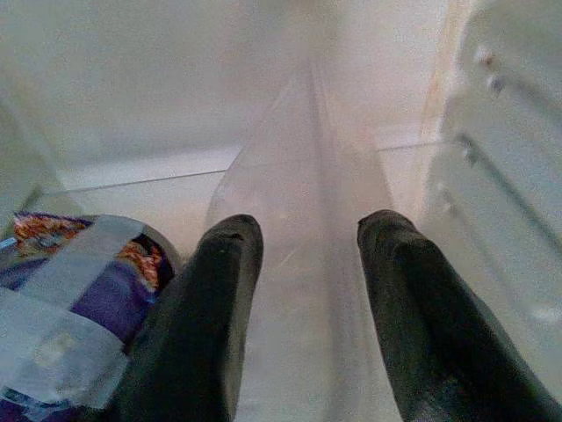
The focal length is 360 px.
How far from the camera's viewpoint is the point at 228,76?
0.239 metres

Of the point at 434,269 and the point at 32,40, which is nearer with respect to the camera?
the point at 434,269

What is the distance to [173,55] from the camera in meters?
0.228

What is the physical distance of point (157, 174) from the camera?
285 millimetres

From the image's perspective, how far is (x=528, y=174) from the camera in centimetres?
20.4

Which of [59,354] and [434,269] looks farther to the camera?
[59,354]

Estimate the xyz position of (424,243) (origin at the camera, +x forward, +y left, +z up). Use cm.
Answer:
(7.5, -3.0, -0.8)

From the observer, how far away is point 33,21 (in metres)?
0.209

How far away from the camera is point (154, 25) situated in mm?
215

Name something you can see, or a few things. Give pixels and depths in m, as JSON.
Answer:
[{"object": "taped purple packet", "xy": [61, 308], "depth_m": 0.156}]

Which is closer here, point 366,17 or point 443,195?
point 366,17

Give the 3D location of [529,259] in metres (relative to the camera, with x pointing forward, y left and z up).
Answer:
(0.211, -0.149, -0.031)

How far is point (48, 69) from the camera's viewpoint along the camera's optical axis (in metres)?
0.228

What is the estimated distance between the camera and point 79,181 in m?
0.287

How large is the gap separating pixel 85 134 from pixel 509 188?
292mm

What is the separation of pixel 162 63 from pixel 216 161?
8.1 centimetres

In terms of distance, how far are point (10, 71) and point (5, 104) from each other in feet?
0.083
